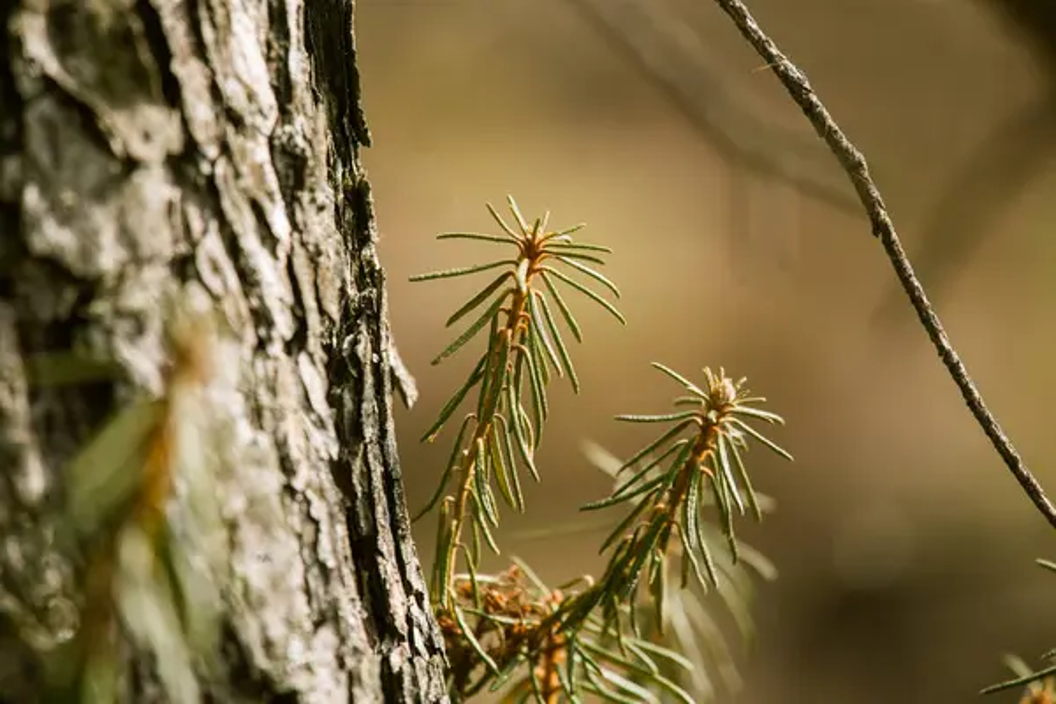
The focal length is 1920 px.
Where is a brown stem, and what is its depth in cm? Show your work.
Location: (483, 430)
Endpoints: (451, 592), (525, 289)
Span in pixels = √((525 - 451)² + (592 - 289)²) = 312 px
True span ≈ 7.0 cm
Distance from the camera = focal length × true span / span in pixels = 1920 × 7.0 / 312 = 43.1 cm
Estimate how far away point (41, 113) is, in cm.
35.6
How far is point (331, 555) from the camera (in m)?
0.400
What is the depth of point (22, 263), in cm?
35.5
